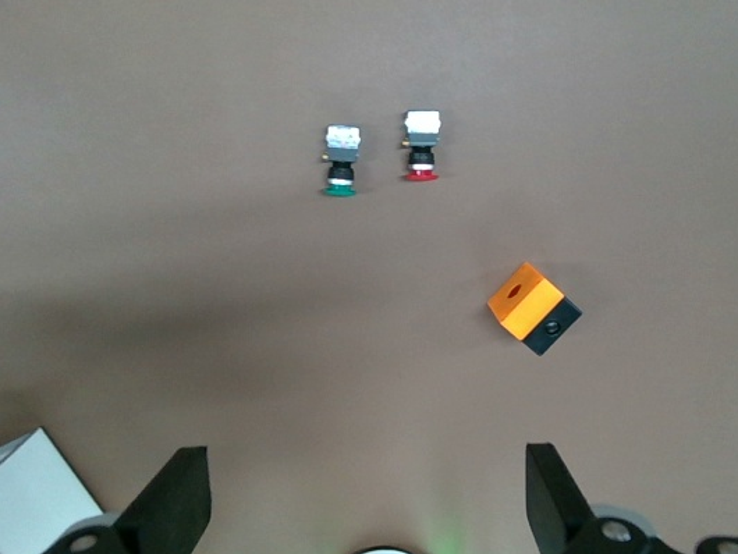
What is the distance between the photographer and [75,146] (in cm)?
62.3

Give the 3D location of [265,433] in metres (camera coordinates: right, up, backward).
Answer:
(-0.136, -0.206, -0.727)

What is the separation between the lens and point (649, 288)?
67.1 centimetres

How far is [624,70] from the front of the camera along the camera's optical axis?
0.60 m

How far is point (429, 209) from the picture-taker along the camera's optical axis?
25.29 inches

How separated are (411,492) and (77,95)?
2.124 ft

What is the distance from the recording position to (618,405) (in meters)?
0.72

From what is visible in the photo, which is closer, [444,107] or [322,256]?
[444,107]

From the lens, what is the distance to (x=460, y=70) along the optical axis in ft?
1.96

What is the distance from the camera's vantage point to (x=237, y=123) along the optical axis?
61.5 centimetres

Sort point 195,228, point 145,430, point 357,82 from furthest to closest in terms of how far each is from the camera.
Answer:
point 145,430
point 195,228
point 357,82

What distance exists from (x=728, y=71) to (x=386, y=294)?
48.5 cm

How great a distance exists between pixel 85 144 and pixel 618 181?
2.052 feet

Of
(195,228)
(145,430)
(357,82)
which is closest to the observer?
(357,82)

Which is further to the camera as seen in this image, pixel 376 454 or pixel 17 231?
pixel 376 454

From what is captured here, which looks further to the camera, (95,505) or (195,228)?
(95,505)

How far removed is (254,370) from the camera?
0.70m

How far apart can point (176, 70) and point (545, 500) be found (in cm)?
60.6

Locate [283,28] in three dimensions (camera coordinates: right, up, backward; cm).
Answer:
(-9.4, 27.3, -58.6)

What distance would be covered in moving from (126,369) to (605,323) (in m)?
0.61

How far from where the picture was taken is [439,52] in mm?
593

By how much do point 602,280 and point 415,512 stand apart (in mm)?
412

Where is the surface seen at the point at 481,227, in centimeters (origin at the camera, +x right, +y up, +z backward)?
(13.7, 6.0, -64.9)
